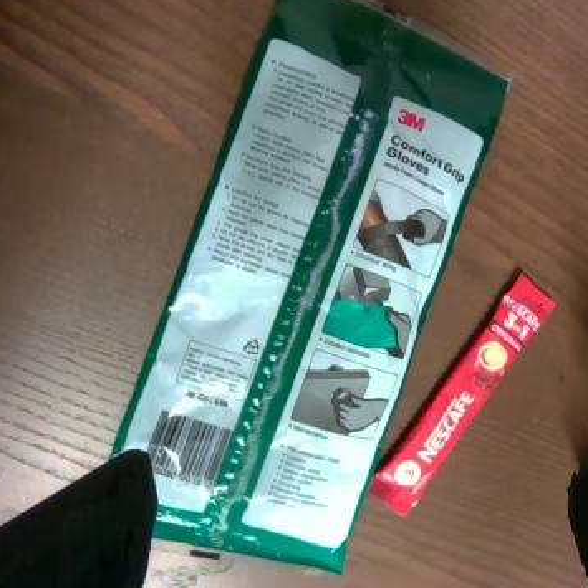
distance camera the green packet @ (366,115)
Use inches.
The green packet @ (366,115) is at a depth of 11.1 in.
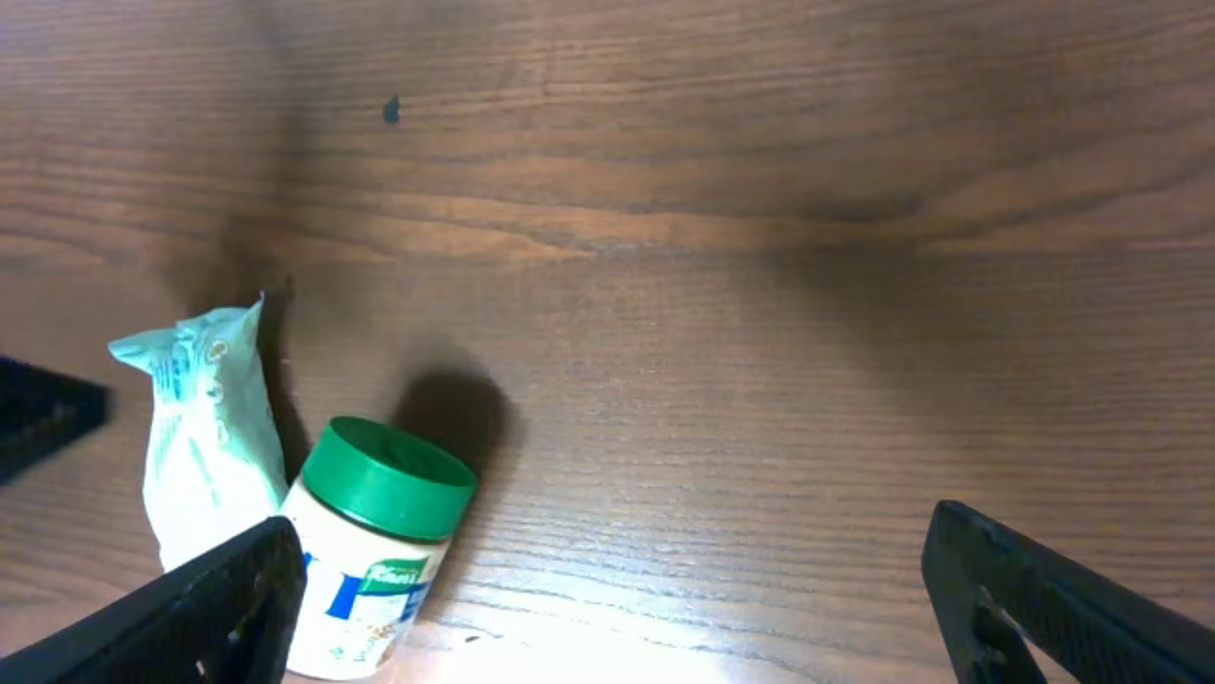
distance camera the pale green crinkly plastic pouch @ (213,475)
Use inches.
The pale green crinkly plastic pouch @ (213,475) is at a depth of 11.1 in.
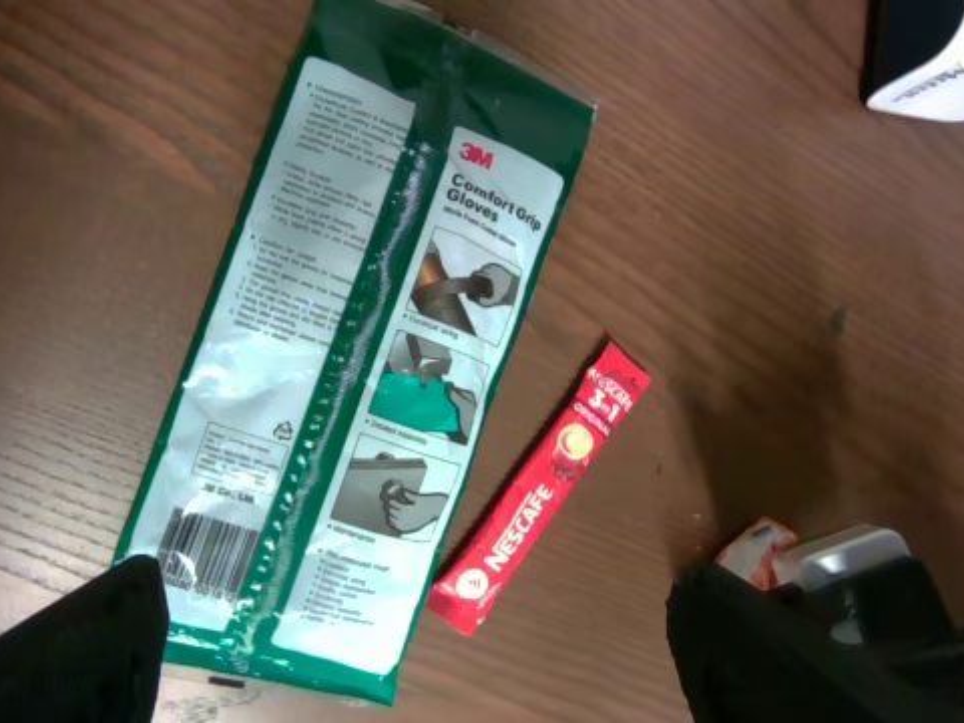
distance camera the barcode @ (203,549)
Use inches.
The barcode @ (203,549) is at a depth of 10.5 in.
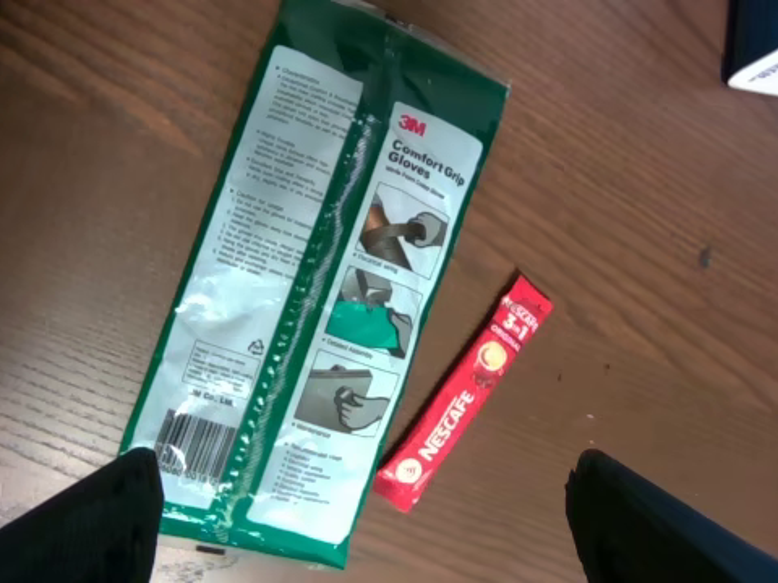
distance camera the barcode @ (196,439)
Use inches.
The barcode @ (196,439) is at a depth of 10.6 in.
